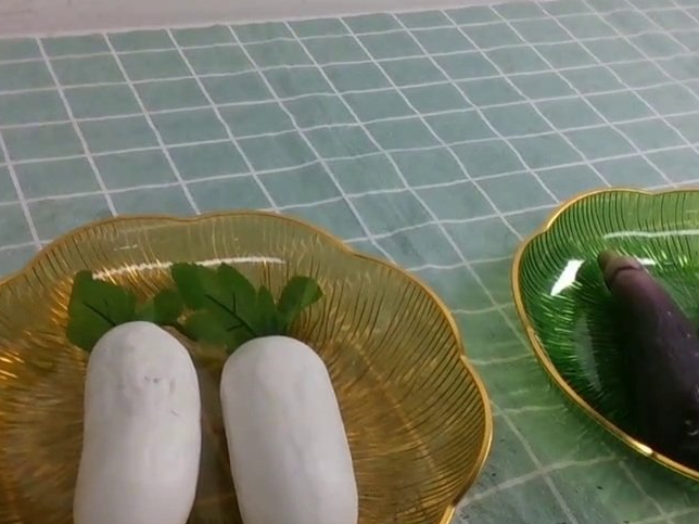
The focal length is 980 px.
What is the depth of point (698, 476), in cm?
45.1
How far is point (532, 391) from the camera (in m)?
0.52
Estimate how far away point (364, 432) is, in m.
0.48
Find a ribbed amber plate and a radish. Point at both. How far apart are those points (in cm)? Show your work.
Ribbed amber plate: pixel (378, 327), depth ≈ 51.8 cm
Radish: pixel (141, 408), depth ≈ 40.4 cm
Gap in the image plane ≈ 10.7 cm
Depth gap = 51.8 − 40.4 = 11.4 cm
Distance = √(gap in the image plane² + depth gap²) = √(10.7² + 11.4²) = 15.6 cm
